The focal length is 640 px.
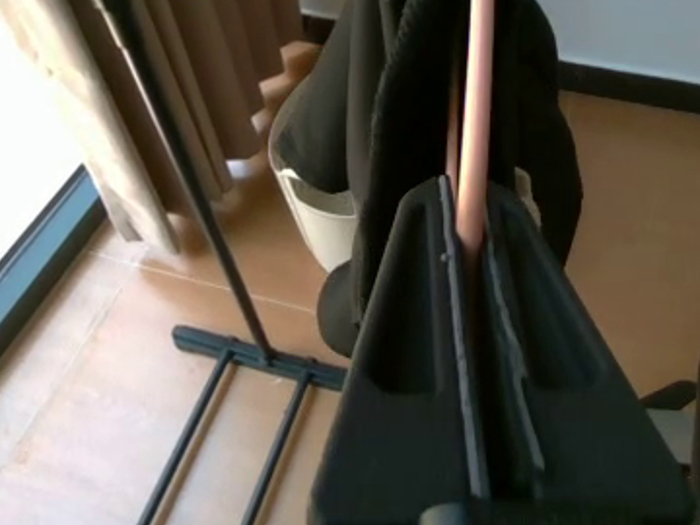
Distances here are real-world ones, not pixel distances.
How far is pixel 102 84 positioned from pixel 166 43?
0.157 m

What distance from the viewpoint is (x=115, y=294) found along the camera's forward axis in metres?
1.388

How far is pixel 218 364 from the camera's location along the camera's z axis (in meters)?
1.236

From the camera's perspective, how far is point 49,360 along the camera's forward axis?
131.8 cm

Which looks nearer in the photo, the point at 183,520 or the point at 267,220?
the point at 183,520

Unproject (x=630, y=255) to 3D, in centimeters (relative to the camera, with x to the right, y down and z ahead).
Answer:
(61.4, -1.5, 133.1)

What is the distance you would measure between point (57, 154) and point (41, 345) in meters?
0.471

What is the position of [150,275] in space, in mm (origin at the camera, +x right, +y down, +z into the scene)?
(-425, 24, 1406)

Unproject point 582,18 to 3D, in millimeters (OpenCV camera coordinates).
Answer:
(594, -628, 1536)

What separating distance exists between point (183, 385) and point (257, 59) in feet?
2.699

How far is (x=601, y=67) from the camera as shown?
1604 mm

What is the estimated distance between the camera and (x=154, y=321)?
1334 millimetres

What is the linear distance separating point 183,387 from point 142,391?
77mm

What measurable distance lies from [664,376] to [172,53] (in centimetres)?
110.1

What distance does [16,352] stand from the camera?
1337mm

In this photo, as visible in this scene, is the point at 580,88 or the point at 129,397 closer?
the point at 129,397

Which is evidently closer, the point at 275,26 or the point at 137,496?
the point at 137,496

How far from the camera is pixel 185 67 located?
119.5 cm

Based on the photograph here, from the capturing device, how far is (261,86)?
5.513 ft

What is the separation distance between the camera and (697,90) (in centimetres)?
151.8

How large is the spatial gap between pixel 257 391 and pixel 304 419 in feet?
0.357
